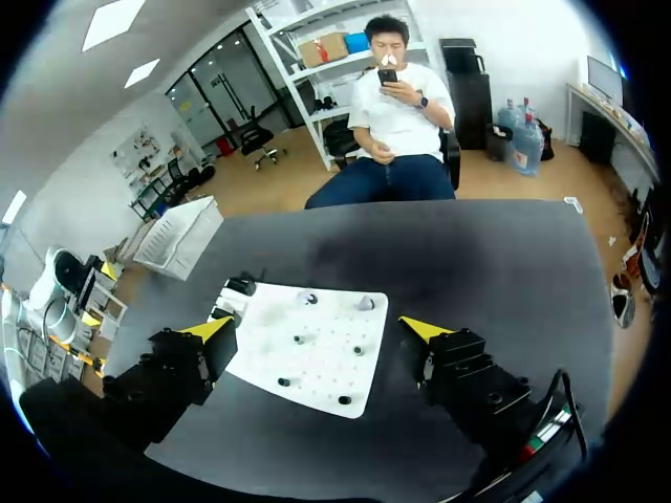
How far is the spot at pixel (296, 269) from me, looking through this camera?
I'd estimate 1.2 feet.
Depth estimate for the spot at pixel (324, 129), please.
Its depth is about 6.2 feet.
Which sits in front relative to the camera, the spot at pixel (340, 159) or the spot at pixel (353, 65)?
The spot at pixel (340, 159), I think.
In this picture, how far from the camera is the spot at pixel (394, 174)?
About 2.7 feet from the camera.
